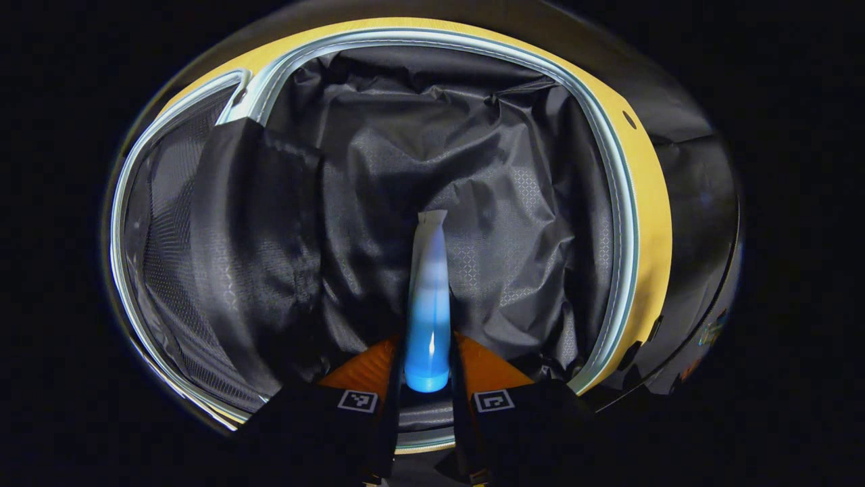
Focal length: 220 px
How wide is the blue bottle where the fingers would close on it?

Approximately 2.2 cm.

